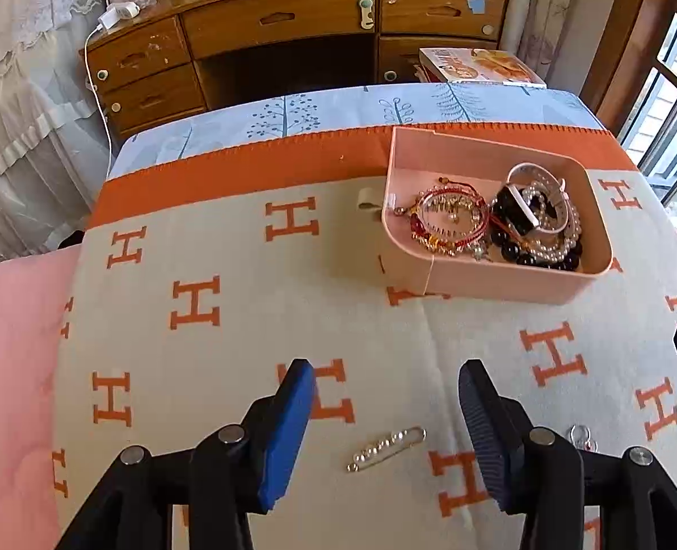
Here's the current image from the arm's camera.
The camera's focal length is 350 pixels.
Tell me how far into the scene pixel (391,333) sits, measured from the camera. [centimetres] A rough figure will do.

24 centimetres

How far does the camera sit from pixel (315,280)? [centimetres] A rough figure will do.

26 centimetres

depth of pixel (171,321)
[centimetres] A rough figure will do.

26 centimetres

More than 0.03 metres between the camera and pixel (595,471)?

yes

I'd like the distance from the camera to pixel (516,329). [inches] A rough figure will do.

9 inches

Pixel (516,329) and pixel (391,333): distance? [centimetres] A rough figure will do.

9 centimetres

